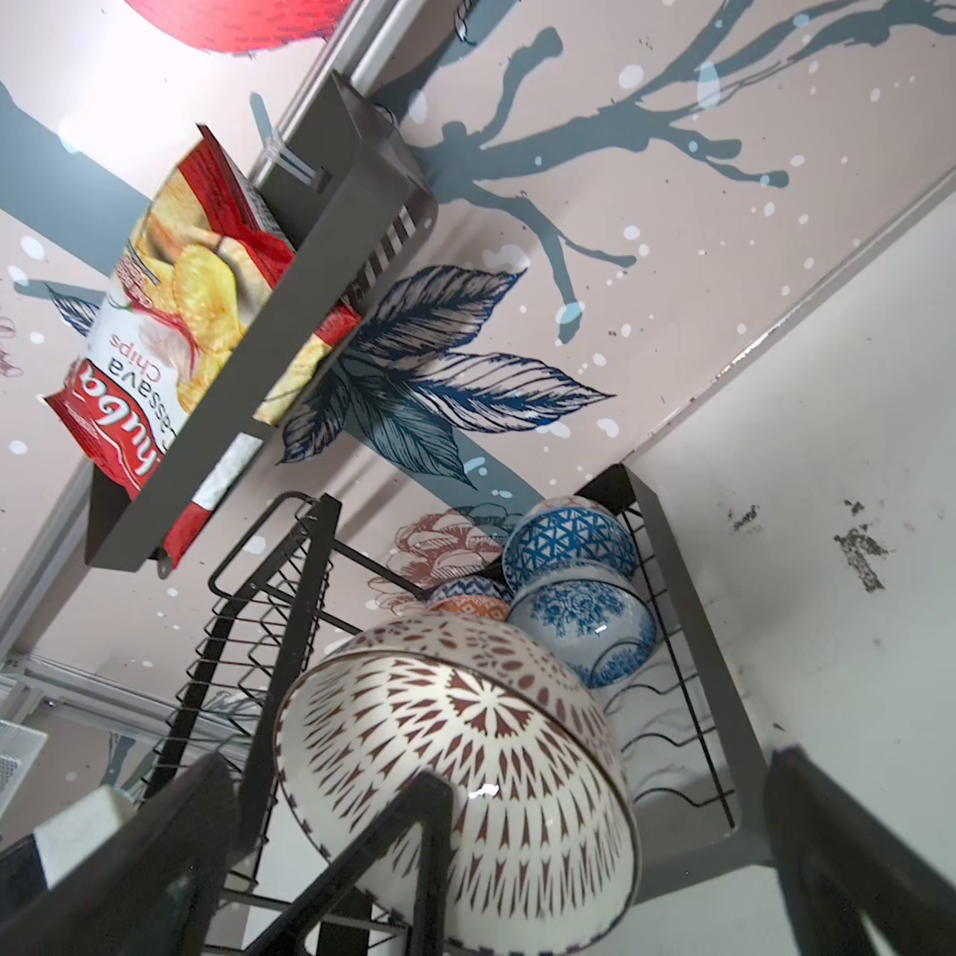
jaws right of the blue-white floral bowl at (585, 615)?
Answer: No
As seen in the picture, which way should the gripper move horizontally to make room between itself and the blue floral bowl at (563, 535)?
Answer: left
